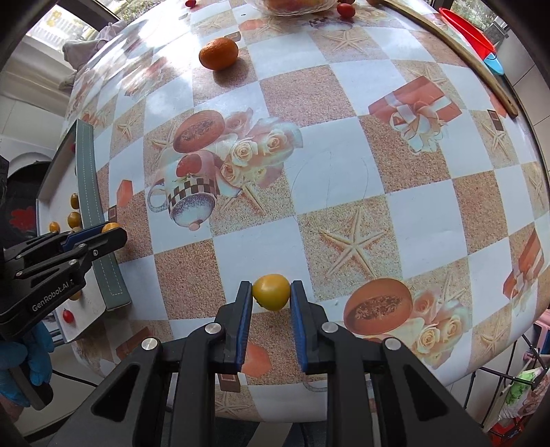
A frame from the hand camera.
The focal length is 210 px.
What's the depth of point (232,62) in this frame? -> Somewhere near 148 millimetres.
Let me know how far beyond point (284,136) point (141,83) sits along the viewing direction. -> Depth difference is 42 millimetres.
I need to know: is point (348,194) over 90 millimetres from the camera? (yes/no) -> Yes
Has point (172,192) got more than 400 millimetres of space between it and the camera? (yes/no) -> No
Please estimate how far point (141,83) lies from point (232,62). -> Around 148 millimetres, point to point.
Please report the distance between the lens and point (159,252). -> It's about 171 millimetres away.
